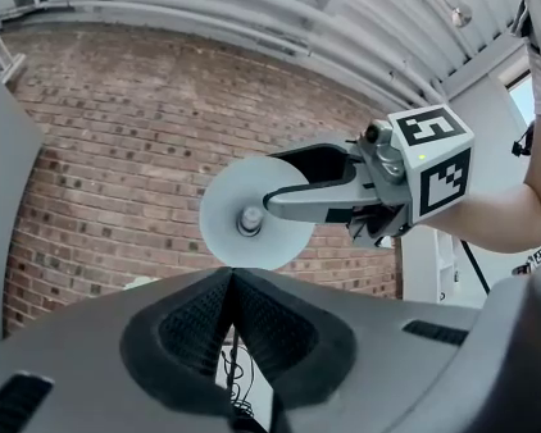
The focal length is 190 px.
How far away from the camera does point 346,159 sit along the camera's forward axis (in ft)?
0.67

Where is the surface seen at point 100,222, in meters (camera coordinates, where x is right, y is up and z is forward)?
(-0.663, -0.057, 0.596)

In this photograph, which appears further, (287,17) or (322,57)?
(322,57)

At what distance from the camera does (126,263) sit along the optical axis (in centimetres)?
63.3

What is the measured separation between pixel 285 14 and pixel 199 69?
719 millimetres

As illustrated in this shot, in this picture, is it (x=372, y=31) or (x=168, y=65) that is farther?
(x=372, y=31)

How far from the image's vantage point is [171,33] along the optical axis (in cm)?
81.4

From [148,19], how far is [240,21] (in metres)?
0.68

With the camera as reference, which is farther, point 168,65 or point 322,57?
point 322,57

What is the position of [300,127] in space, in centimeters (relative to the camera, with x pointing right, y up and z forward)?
(20.4, 54.4, 113.0)

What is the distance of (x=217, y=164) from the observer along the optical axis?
0.85 metres

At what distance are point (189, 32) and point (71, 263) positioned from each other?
5.130 ft

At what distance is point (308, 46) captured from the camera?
1.09 meters

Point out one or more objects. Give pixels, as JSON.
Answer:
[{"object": "disc", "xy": [246, 213]}]

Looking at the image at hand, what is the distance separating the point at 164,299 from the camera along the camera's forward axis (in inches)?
2.95

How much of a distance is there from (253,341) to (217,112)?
103.5cm

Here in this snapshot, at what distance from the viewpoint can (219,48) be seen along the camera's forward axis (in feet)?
3.17

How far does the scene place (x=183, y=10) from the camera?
0.68 meters
